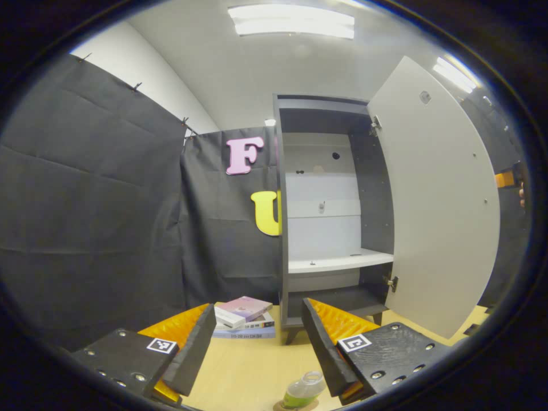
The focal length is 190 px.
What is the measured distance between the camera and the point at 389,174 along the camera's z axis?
1.757ft

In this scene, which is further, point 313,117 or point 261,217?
point 261,217

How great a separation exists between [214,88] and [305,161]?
2.545m

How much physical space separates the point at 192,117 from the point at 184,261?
89.97 inches

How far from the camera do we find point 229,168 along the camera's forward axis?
4.354 feet

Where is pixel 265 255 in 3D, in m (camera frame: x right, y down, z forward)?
(-0.049, 0.347, 1.075)

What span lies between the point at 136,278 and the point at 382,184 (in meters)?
1.235

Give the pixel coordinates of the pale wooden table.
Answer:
(242, 371)

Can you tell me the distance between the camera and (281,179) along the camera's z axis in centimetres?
52.4

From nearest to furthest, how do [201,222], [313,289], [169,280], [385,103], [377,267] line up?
[385,103]
[377,267]
[313,289]
[169,280]
[201,222]

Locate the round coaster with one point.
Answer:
[278,407]

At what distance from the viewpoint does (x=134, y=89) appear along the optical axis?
68.8 cm

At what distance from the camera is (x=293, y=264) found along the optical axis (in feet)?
1.783

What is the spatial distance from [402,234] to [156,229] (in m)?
1.200

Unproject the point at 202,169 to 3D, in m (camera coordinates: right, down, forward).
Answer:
(-0.544, -0.317, 1.307)

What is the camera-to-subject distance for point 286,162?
2.839ft

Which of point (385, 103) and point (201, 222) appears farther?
point (201, 222)

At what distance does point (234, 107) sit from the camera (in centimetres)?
281.9

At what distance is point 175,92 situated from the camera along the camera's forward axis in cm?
171.7
